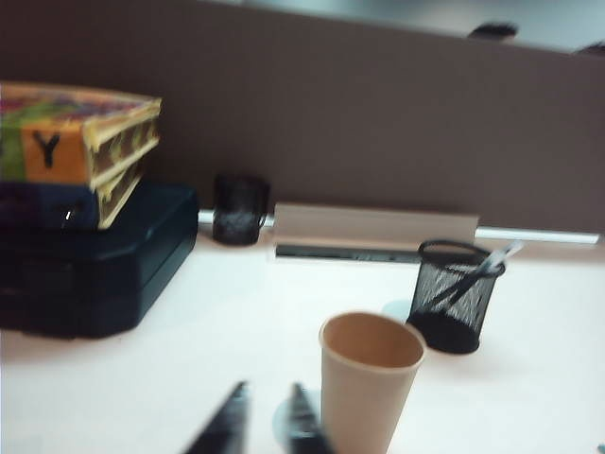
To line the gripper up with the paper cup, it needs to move 0.046 metres to the right.
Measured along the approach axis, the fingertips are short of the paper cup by 0.132 metres.
